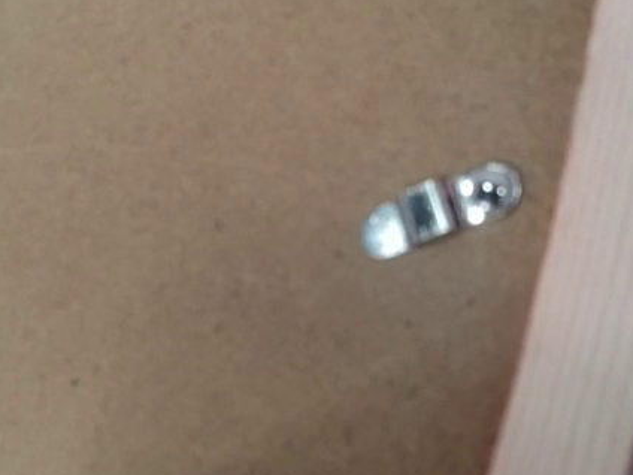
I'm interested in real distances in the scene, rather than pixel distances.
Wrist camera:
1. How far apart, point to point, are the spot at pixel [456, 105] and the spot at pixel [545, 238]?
2.9 cm
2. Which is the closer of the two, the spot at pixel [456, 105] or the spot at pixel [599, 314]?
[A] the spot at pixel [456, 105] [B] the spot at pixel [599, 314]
B
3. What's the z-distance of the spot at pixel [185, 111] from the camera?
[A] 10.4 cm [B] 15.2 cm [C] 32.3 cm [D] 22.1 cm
B
